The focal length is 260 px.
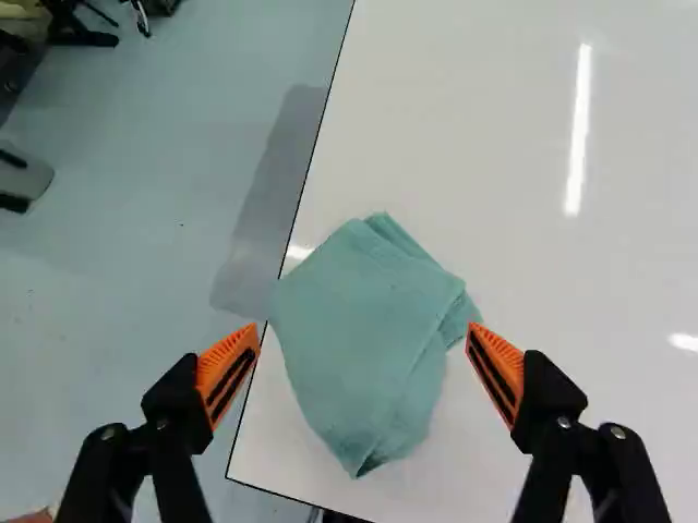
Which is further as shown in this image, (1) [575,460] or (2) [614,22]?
(2) [614,22]

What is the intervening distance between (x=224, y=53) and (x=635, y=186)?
186.9 cm

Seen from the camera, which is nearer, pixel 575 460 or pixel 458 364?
pixel 575 460

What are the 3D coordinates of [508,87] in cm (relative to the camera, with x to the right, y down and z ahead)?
(18.3, -22.8, 31.8)

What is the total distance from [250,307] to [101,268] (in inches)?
30.32

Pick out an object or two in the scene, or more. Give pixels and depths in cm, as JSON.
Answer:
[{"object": "worktop", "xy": [522, 272], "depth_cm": 27.4}]

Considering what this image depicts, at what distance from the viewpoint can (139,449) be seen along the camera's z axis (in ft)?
0.326

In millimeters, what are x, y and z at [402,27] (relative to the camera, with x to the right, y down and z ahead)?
(57, -330, 346)

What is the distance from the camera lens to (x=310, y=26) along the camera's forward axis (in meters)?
1.363

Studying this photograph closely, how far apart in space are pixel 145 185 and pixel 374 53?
1.415 m

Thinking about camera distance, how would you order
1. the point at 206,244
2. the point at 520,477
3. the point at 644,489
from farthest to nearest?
the point at 206,244
the point at 520,477
the point at 644,489

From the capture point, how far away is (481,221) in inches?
11.32

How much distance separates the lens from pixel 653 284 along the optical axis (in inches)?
10.27

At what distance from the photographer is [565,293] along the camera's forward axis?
266 mm

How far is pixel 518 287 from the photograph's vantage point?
0.271 metres

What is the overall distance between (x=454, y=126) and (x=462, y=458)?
1.174 feet

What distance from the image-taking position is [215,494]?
3.054 feet

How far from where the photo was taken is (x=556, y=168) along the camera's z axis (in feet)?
0.962
